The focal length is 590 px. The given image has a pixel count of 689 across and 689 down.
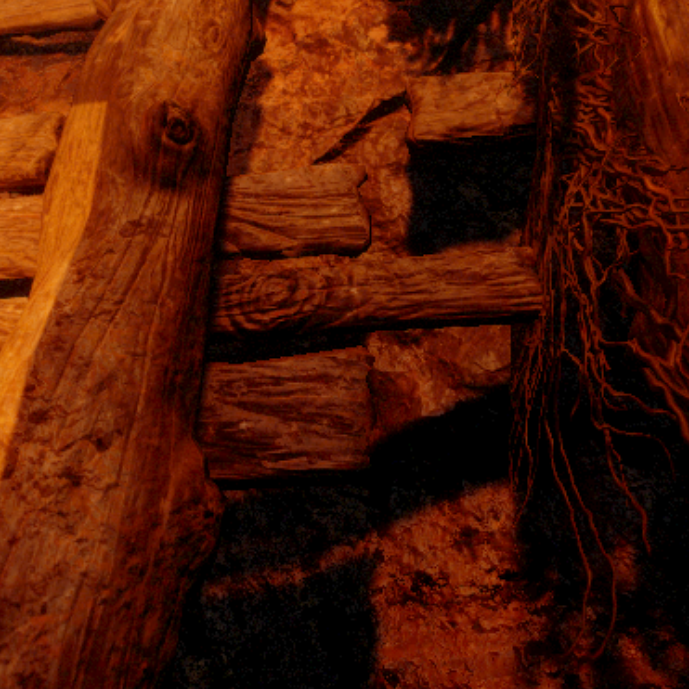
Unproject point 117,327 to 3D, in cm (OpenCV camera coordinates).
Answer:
(-36, -3, 96)

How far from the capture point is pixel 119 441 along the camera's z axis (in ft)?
2.87

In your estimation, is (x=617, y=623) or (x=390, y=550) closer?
(x=617, y=623)

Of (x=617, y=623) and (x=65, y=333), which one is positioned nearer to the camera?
(x=65, y=333)

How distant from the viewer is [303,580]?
1.40 m

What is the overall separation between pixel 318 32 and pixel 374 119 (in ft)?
1.46

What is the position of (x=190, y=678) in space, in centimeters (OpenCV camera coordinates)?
(-33, 71, 137)

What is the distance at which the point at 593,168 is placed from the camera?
1.05 metres

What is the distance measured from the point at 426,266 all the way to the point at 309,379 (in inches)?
13.4

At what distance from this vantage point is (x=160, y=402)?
0.93 m

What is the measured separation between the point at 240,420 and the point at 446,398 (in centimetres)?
52

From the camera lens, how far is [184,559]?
35.1 inches

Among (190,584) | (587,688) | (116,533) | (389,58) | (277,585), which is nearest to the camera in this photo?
(116,533)

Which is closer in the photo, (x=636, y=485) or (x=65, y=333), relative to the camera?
(x=65, y=333)

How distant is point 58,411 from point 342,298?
571mm

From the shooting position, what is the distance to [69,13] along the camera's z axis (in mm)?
1842

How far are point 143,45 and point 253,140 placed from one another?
0.59 m

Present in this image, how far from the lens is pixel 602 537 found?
3.85 ft

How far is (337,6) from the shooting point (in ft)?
6.35

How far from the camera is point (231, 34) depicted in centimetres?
138

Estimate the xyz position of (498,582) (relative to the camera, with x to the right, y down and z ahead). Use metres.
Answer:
(0.30, 0.46, 1.21)

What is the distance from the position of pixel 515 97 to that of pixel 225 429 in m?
1.06

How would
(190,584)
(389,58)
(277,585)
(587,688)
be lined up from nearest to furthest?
1. (190,584)
2. (587,688)
3. (277,585)
4. (389,58)
